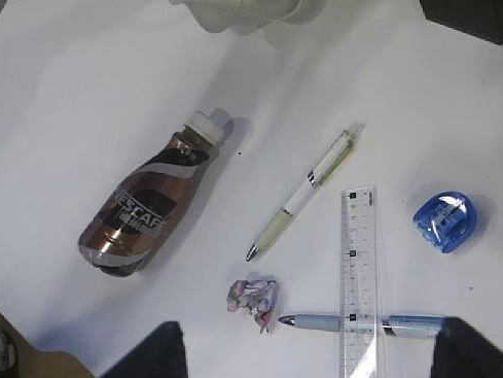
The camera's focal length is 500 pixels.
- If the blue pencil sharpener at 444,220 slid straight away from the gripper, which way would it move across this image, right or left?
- Right
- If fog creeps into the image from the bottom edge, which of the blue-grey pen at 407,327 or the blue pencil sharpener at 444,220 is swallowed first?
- The blue-grey pen
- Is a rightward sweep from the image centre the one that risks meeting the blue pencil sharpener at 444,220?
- Yes
